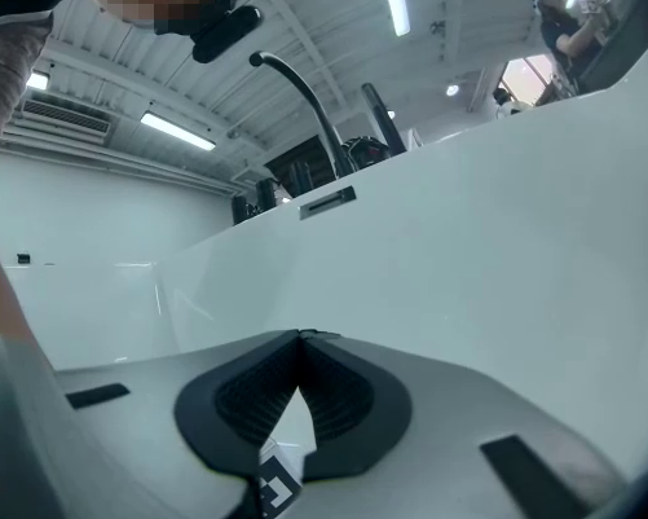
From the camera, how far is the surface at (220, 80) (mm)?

1601

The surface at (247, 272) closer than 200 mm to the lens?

No.

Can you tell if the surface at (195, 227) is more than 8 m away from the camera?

No.

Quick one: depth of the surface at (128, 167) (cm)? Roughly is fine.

201

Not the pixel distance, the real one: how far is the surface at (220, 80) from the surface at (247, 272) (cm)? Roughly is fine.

273

